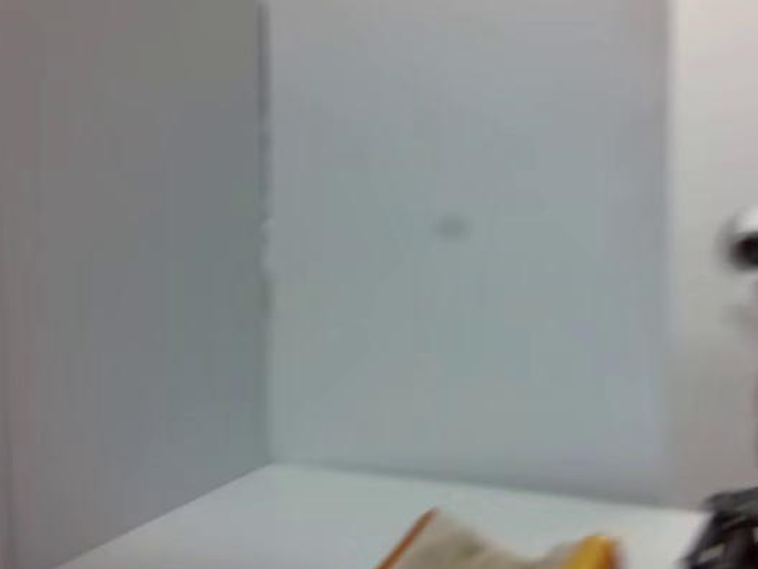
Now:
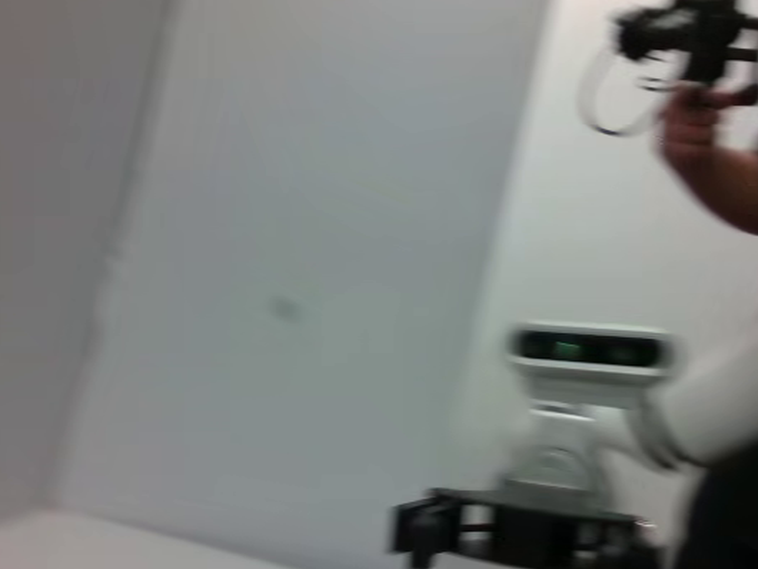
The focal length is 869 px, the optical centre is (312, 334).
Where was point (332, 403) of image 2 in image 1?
[549, 323]
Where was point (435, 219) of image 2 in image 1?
[630, 100]
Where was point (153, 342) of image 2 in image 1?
[351, 295]
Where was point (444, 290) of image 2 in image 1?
[655, 177]
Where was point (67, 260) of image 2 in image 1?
[254, 230]
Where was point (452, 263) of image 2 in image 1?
[659, 145]
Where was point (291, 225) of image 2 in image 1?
[469, 144]
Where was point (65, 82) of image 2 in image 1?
[217, 51]
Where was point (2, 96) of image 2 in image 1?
[162, 78]
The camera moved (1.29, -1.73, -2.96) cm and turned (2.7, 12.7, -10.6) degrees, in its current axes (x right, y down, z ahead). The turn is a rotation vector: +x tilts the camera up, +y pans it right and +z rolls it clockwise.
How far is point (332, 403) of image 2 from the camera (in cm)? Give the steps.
In image 1: (549, 323)
Lens distortion: small
Without the rotation = (549, 323) rotated by (-2.7, -12.7, 10.6) degrees = (346, 388)
Disparity in y = 388 − 403 = -15 px
Pixels from centre = 388 − 334 = 54 px
Depth = (focal length × move down − pixels from centre × move ahead) / disparity = (869 × (-1.73) − 54 × (-2.96)) / (-15) = (-1503.37 − (-159.84)) / (-15) = -1343.53 / (-15) = 89.6 cm
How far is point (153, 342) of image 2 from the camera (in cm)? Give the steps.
In image 1: (351, 295)
Lens distortion: small
Without the rotation = (351, 295) rotated by (-2.7, -12.7, 10.6) degrees = (161, 326)
Disparity in y = 326 − 342 = -16 px
Pixels from centre = 326 − 334 = -8 px
Depth = (focal length × move down − pixels from centre × move ahead) / disparity = (869 × (-1.73) − (-8) × (-2.96)) / (-16) = (-1503.37 − 23.68) / (-16) = -1527.05 / (-16) = 95.4 cm
